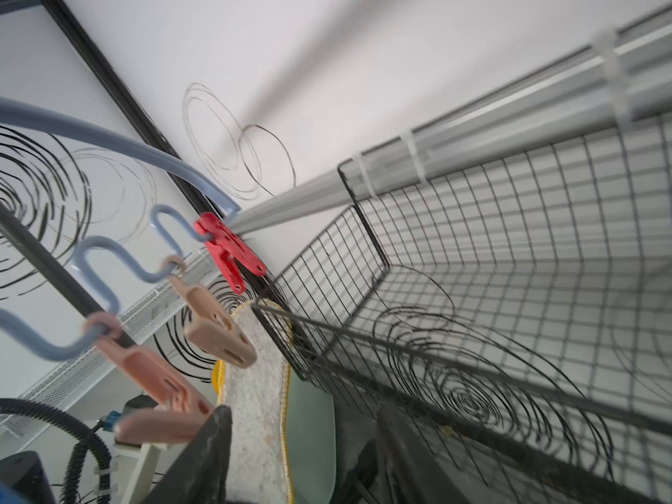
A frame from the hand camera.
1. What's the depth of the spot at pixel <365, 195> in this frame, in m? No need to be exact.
Around 0.29 m
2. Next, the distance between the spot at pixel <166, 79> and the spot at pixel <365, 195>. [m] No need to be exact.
Around 0.40 m
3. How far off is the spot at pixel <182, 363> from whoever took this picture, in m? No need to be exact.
Around 0.61 m
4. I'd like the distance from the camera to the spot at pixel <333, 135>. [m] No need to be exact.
Around 0.31 m
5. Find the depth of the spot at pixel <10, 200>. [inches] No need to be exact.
Around 17 in
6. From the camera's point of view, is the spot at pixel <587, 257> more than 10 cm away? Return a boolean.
True
